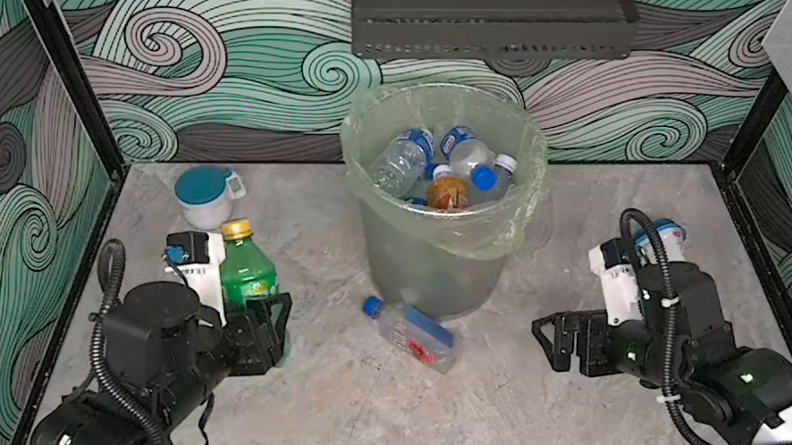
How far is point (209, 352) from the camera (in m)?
0.579
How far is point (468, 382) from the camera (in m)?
0.954
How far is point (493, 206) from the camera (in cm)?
79.2
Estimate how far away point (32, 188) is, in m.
1.011
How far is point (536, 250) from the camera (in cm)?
111.2
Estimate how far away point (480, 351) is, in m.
0.984
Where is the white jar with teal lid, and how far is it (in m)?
(206, 194), 1.095 m
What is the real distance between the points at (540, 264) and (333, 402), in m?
0.410
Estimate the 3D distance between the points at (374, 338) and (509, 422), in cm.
23.6
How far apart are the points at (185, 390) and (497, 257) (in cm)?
44.3
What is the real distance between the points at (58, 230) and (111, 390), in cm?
70.2
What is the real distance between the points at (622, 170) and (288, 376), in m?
0.732
